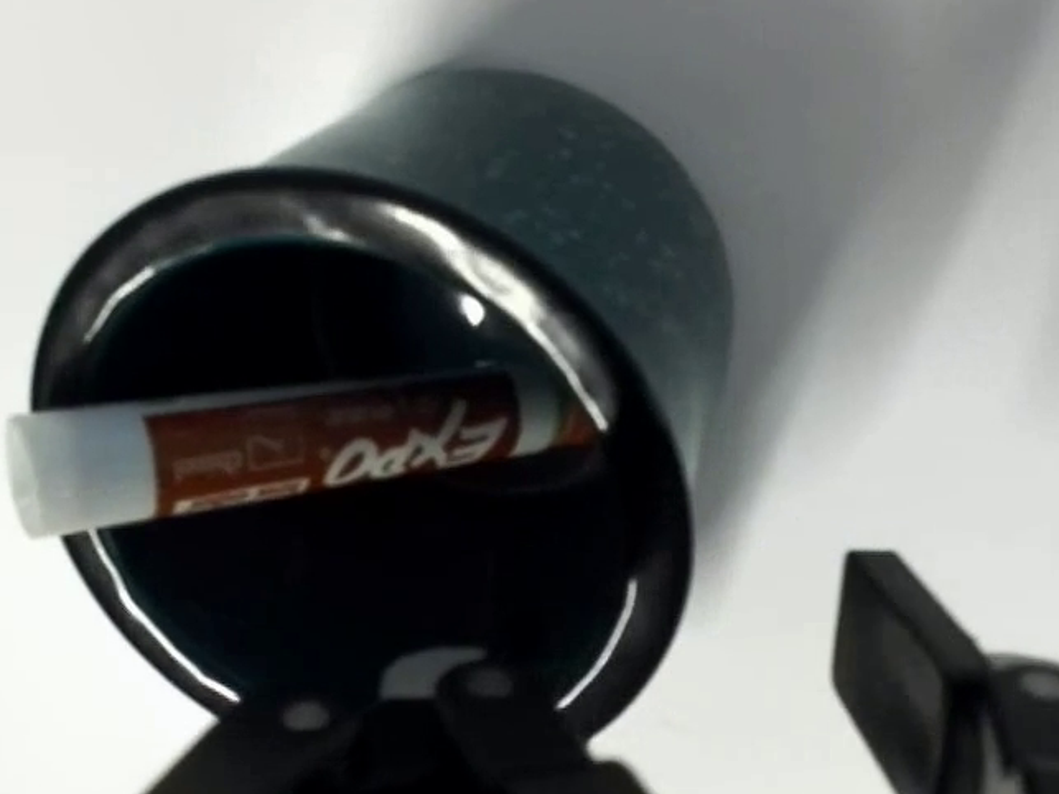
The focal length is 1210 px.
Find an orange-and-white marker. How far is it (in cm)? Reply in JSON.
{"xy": [127, 462], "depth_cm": 17.3}
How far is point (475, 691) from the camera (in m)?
0.124
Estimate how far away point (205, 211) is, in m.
0.162
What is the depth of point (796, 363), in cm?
24.4
